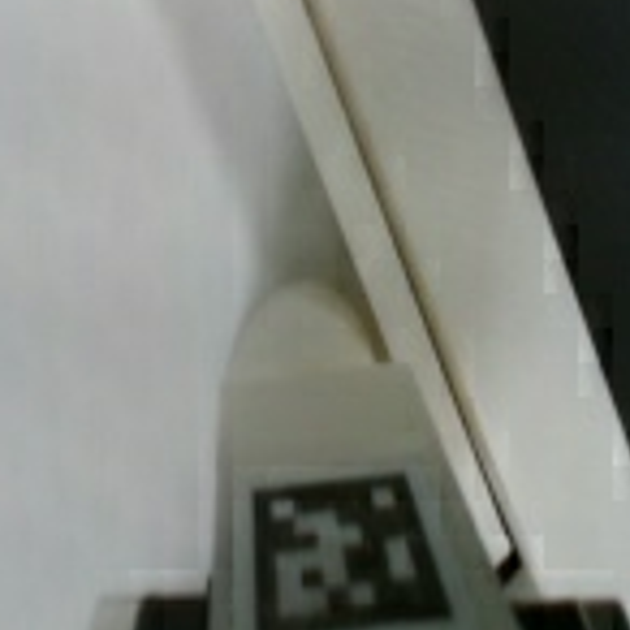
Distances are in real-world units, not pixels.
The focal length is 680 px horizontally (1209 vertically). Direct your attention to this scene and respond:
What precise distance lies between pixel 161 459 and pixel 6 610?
3.7 cm

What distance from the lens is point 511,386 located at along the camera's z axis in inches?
4.63

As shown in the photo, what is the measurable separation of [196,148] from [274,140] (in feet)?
0.051

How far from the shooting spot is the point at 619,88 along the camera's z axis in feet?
0.465

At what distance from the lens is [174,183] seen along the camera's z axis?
13.5 cm

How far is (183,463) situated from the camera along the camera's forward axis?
141mm

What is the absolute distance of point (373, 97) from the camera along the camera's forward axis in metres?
0.110

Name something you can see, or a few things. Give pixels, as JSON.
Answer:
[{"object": "leg", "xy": [338, 459]}]

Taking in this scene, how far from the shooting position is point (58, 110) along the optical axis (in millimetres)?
132

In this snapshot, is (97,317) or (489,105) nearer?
(489,105)

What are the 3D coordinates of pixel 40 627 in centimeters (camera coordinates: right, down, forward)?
(-5.7, 3.7, 14.3)

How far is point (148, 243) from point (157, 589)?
0.041 meters

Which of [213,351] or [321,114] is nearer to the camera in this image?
[321,114]

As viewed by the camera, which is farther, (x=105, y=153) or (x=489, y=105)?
(x=105, y=153)

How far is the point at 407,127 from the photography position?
111mm

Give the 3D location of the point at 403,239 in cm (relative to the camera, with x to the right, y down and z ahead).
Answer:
(1.5, -0.7, 11.4)

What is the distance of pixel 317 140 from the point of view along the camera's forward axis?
0.111 m

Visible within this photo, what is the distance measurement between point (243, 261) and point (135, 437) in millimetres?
30
